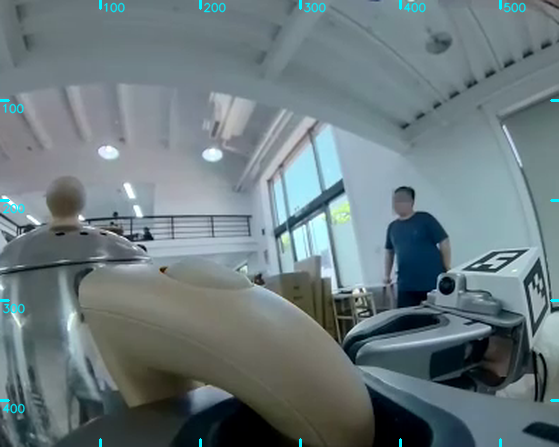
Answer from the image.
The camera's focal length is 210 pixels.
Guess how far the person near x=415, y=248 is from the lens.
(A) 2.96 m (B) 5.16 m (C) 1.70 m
(C) 1.70 m
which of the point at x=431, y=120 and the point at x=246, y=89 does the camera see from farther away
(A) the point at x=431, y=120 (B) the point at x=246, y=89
(A) the point at x=431, y=120
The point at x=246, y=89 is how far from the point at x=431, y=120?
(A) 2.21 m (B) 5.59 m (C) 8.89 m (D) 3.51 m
(A) 2.21 m
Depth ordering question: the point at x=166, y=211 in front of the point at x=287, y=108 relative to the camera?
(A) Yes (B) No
(B) No
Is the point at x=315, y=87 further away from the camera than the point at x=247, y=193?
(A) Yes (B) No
(B) No
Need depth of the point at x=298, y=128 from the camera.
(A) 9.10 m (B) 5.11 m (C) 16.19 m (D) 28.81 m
(B) 5.11 m
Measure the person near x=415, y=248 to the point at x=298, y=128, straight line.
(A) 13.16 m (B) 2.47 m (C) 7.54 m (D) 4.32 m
(D) 4.32 m
